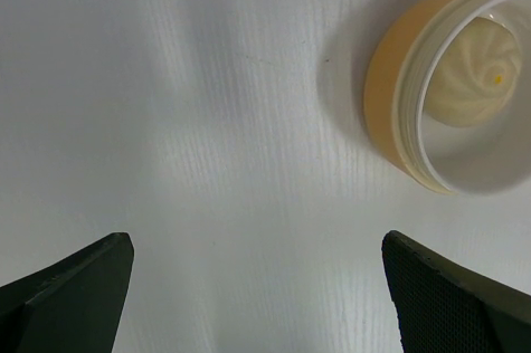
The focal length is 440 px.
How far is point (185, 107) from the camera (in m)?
0.24
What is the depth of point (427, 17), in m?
0.22
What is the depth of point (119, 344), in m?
0.28
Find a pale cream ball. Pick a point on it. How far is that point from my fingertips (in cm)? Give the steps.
Where the fingertips would meet: pixel (253, 243), depth ≈ 14.9 cm
Pale cream ball: pixel (472, 86), depth ≈ 22.3 cm
Ahead = object depth - fingertip depth = 22.3 - 14.9 = 7.4 cm
Right of the fingertips ≈ 11.3 cm
Down from the fingertips ≈ -7.1 cm
Total distance = sqrt(ahead^2 + right^2 + down^2) = sqrt(7.4^2 + 11.3^2 + (-7.1)^2) = 15.3 cm
